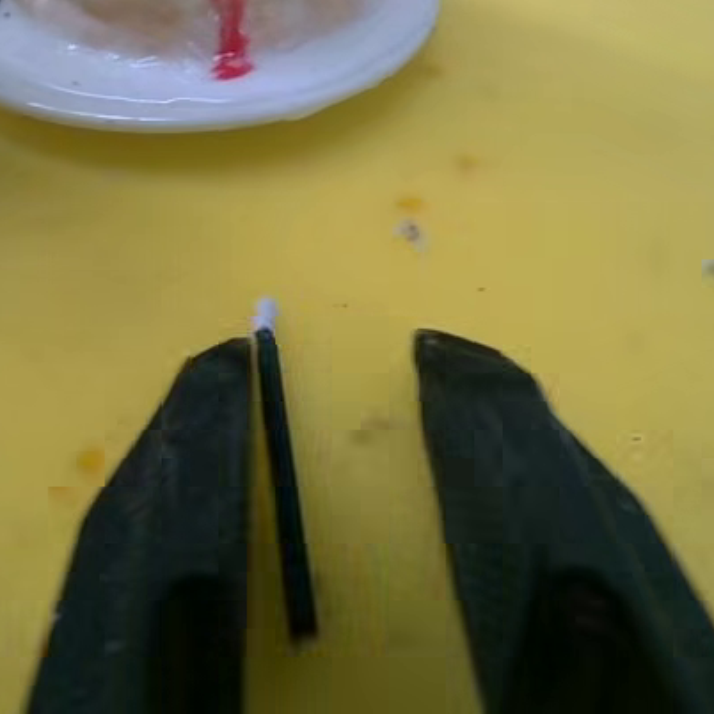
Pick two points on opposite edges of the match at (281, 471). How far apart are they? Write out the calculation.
Actual size ≈ 4.9 cm
Opposite edges: (259, 303), (305, 641)
Size in the image = √((305 - 259)² + (641 - 303)²) = 341 px
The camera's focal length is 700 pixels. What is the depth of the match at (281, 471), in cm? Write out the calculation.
Depth = focal length × actual size / size in the image = 700 × 4.9 / 341 = 10.1 cm
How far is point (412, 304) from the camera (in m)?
0.111
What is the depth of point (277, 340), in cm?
10.6
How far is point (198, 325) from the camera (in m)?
0.107
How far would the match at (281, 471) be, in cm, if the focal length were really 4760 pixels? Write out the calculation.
Depth = focal length × actual size / size in the image = 4760 × 4.9 / 341 = 68.4 cm
